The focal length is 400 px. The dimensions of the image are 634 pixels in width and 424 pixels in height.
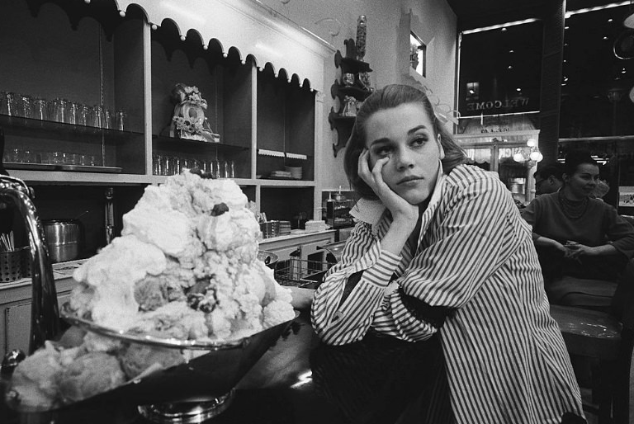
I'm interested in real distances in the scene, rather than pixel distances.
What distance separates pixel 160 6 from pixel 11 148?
45.3 inches

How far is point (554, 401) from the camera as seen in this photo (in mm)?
1018

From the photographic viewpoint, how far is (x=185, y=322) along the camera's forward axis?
56 cm

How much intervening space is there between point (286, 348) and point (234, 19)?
267 centimetres

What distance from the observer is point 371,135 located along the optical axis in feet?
3.93

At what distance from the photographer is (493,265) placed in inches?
40.0

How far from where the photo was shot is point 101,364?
50 cm

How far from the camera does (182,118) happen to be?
2.80 metres

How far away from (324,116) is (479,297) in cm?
381

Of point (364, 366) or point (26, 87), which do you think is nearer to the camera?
point (364, 366)

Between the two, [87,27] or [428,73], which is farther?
[428,73]

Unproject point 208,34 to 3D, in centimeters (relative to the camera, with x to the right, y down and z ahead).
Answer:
(-74, -122, 270)

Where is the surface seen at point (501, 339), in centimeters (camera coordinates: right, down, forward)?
(47, 32, 101)

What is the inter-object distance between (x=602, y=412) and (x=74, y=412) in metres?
2.29

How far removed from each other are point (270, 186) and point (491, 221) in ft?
8.54

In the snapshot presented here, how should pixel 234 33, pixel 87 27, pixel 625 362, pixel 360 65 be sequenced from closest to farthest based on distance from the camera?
pixel 625 362 → pixel 87 27 → pixel 234 33 → pixel 360 65

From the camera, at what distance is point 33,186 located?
7.13 ft

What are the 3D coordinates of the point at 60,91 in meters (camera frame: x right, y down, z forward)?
(-1.50, -0.70, 2.32)

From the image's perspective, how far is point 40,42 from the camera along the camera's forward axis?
222cm

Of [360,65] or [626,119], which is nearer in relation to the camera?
[360,65]

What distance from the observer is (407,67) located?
244 inches

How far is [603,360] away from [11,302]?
2.76 metres

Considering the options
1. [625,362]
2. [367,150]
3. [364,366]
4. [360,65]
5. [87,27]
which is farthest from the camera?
[360,65]
